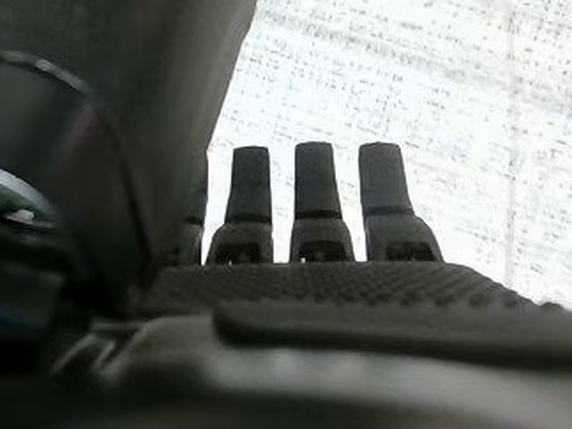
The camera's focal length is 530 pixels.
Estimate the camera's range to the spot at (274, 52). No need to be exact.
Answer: 62 cm
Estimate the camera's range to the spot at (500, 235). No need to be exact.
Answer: 68 cm
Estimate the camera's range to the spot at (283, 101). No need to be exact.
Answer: 63 cm
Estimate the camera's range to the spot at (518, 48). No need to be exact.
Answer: 63 cm
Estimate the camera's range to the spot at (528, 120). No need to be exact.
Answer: 65 cm
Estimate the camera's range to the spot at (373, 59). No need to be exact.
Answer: 63 cm
